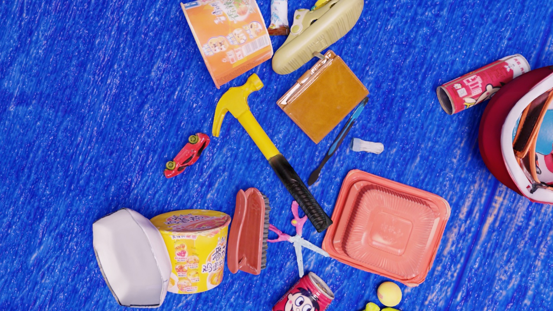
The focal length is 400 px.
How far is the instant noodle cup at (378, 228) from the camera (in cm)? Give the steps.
Opposite edges: (334, 208), (439, 245)
Actual size across the line of sight: about 18.5 cm
Size in pixels = sqrt((439 - 334)^2 + (245 - 208)^2) = 111 px
Distance from the camera = focal length * actual size / size in pixels = 400 * 18.5 / 111 = 66.7 cm
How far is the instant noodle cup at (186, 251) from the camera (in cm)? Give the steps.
Opposite edges: (190, 209), (190, 293)
Actual size across the line of sight: about 14.3 cm
Size in pixels = 293 - 209 = 84 px
Distance from the camera = focal length * actual size / size in pixels = 400 * 14.3 / 84 = 68.1 cm
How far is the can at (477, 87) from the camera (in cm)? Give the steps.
Opposite edges: (439, 103), (528, 64)
Actual size across the line of sight: about 16.1 cm
Size in pixels = sqrt((528 - 439)^2 + (103 - 64)^2) = 97 px
Distance from the camera = focal length * actual size / size in pixels = 400 * 16.1 / 97 = 66.4 cm
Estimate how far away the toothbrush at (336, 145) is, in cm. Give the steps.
Opposite edges: (367, 96), (308, 185)
Actual size across the line of sight: about 18.9 cm
Size in pixels = sqrt((367 - 308)^2 + (185 - 96)^2) = 107 px
Distance from the camera = focal length * actual size / size in pixels = 400 * 18.9 / 107 = 70.7 cm
